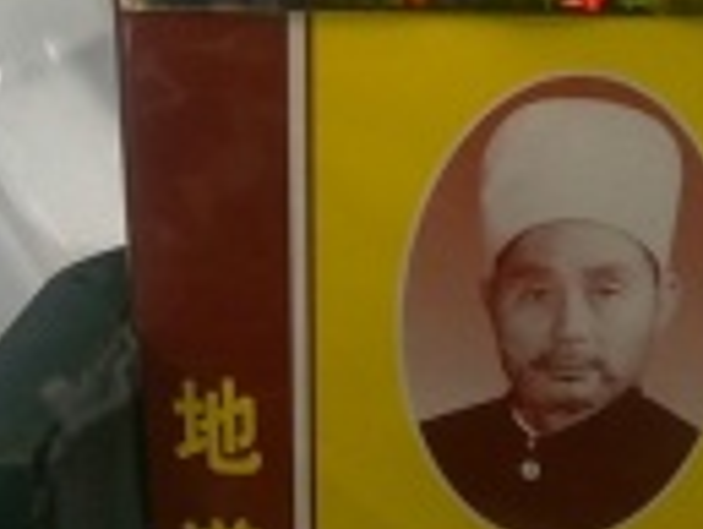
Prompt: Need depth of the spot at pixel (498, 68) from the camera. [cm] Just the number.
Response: 7.4

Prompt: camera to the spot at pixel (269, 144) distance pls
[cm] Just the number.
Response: 7.7

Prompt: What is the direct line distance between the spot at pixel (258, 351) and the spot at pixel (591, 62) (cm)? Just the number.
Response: 2.9

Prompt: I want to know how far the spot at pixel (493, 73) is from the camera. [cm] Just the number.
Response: 7.4

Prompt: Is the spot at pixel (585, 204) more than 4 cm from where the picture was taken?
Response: Yes

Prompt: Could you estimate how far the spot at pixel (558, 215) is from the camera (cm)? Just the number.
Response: 7.7

